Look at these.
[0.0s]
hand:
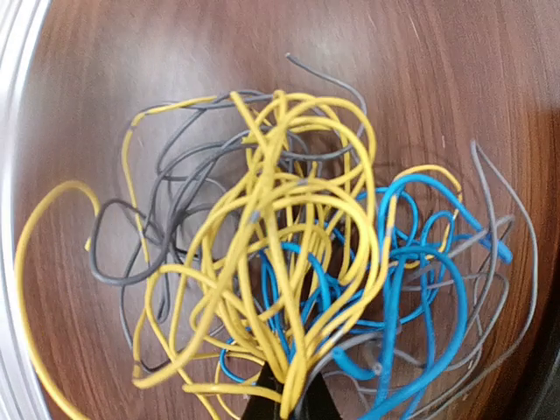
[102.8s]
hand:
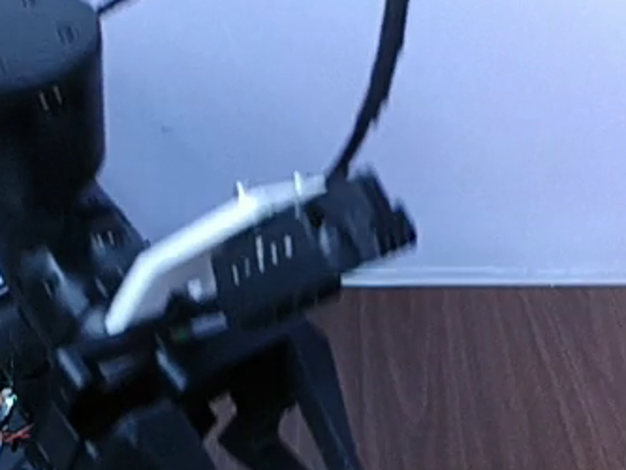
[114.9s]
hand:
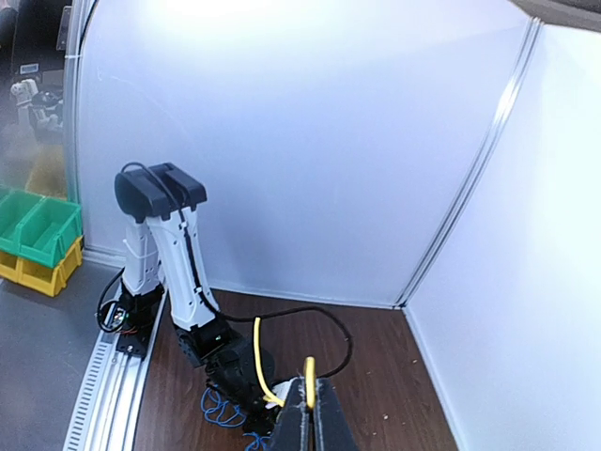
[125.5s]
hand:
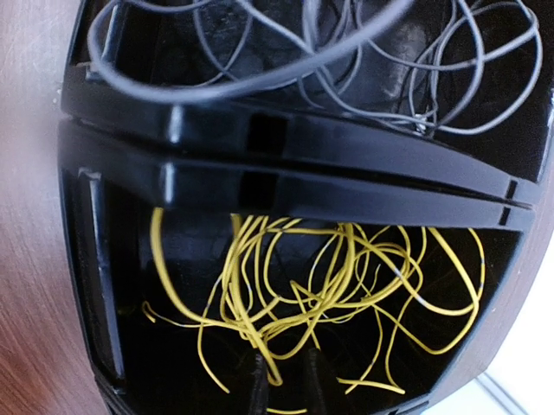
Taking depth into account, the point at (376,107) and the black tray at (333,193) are 104 mm apart.
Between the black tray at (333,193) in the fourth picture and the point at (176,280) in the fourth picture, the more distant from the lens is the point at (176,280) in the fourth picture.
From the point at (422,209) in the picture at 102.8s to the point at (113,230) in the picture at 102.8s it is 463 mm.
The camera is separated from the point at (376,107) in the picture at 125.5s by 139 mm.
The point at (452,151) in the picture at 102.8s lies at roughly 607 mm from the camera.
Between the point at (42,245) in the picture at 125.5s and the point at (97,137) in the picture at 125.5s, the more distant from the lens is the point at (42,245) in the picture at 125.5s.
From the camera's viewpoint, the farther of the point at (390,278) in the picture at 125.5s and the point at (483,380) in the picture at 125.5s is the point at (483,380) in the picture at 125.5s.
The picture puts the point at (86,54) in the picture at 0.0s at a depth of 127 mm.
